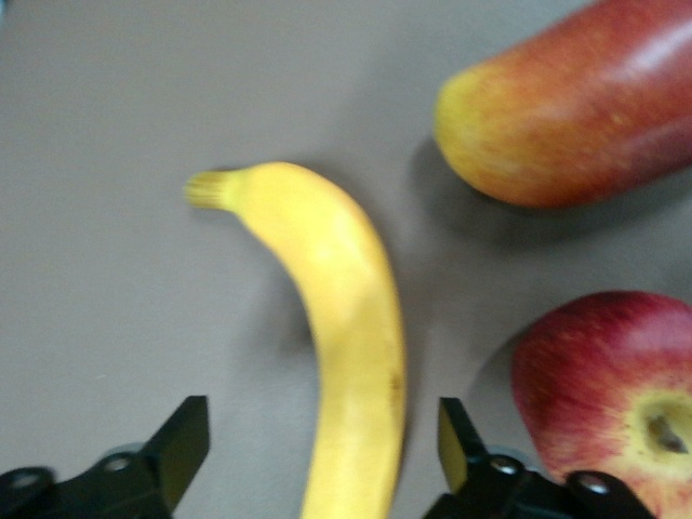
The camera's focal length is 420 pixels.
- measured depth of the banana @ column 336, row 336: 164 millimeters
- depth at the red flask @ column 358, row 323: not in the image
